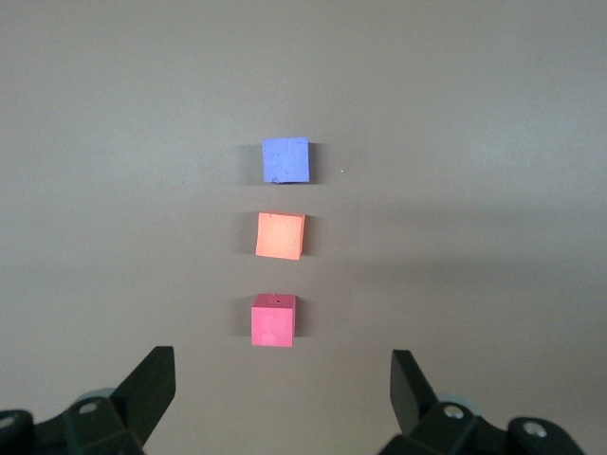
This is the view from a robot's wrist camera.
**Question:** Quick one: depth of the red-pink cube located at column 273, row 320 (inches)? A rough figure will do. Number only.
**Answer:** 21

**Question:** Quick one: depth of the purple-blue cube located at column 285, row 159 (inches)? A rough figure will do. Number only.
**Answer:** 20

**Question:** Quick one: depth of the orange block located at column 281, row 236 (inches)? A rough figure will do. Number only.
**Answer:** 20

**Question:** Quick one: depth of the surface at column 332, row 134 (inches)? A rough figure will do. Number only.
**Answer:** 22

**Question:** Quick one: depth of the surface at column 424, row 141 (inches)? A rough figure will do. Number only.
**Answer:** 21

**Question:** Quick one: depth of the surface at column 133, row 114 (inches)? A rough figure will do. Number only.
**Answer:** 22

